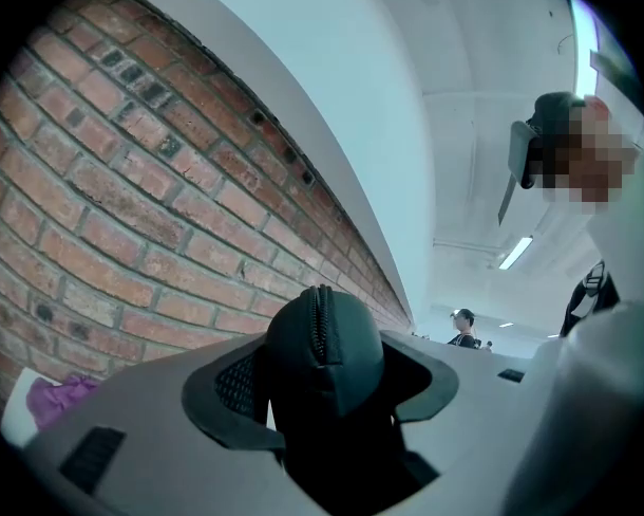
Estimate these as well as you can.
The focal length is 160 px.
Which one's further back, the surface at (405,154) or the case located at (323,350)?
Answer:
The surface at (405,154) is the more distant one.
Which one's further back, the surface at (446,226) or the surface at (253,225)?
Answer:
The surface at (446,226) is the more distant one.
Which one's further back, the surface at (177,252) or the surface at (391,309)?
Answer:
The surface at (391,309) is the more distant one.
I'm wondering how far the surface at (446,226) is from the case located at (323,350).
Answer:
Somewhere around 3.420 meters.
Estimate the distance between the camera and the surface at (291,206).
Answer:
Depth: 0.393 meters.
Range to the surface at (372,150)?
Answer:
Close to 0.361 meters.
